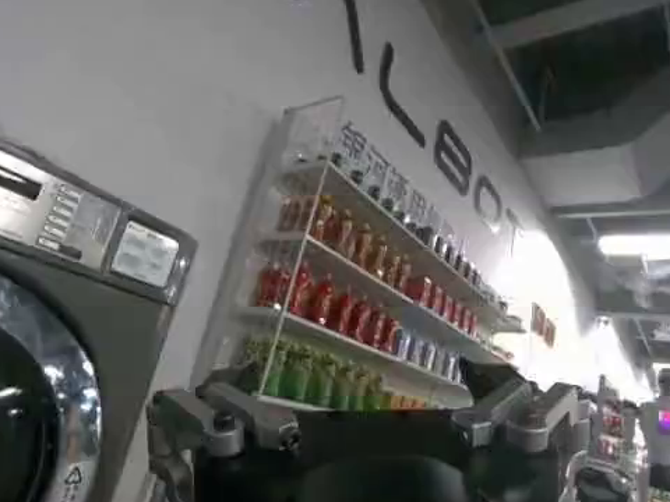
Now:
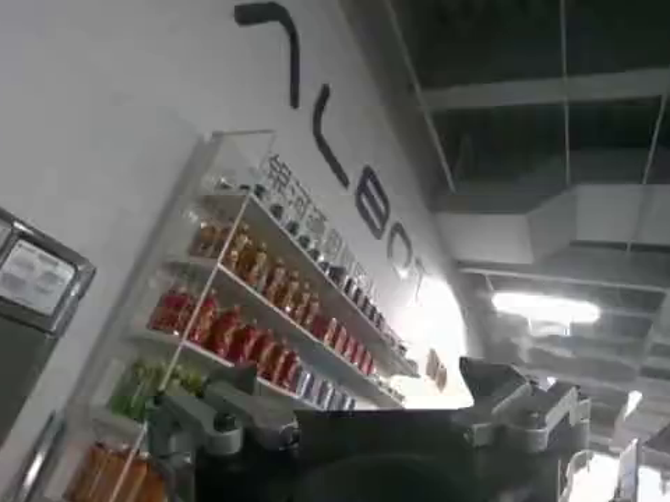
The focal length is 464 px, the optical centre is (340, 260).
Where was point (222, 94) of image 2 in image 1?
[288, 70]
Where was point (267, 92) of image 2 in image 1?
[331, 61]
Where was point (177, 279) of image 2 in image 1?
[271, 256]
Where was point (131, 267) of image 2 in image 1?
[229, 249]
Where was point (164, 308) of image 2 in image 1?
[262, 285]
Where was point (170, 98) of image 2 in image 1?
[241, 83]
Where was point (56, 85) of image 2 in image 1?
[139, 88]
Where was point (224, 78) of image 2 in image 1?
[287, 54]
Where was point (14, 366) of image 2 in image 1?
[142, 335]
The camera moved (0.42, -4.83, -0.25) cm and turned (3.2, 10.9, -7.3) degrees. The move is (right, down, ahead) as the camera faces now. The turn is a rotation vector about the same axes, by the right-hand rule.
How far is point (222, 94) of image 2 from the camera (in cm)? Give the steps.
Match in image 1: (288, 70)
Lens distortion: small
With the camera's turn undone = (288, 70) rotated by (-3.2, -10.9, 7.3) degrees = (222, 83)
Disparity in y = 83 - 94 = -11 px
Pixels from centre = 83 - 260 = -177 px
Depth = (focal length × move down - pixels from centre × move ahead) / disparity = (464 × (-4.83) - (-177) × (-0.25)) / (-11) = (-2241.12 - 44.25) / (-11) = -2285.37 / (-11) = 207.8 cm
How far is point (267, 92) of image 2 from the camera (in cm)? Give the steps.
Match in image 1: (331, 61)
Lens distortion: small
With the camera's turn undone = (331, 61) rotated by (-3.2, -10.9, 7.3) degrees = (267, 83)
Disparity in y = 83 - 92 = -9 px, too small to triangulate
Estimated depth ≈ 228.2 cm
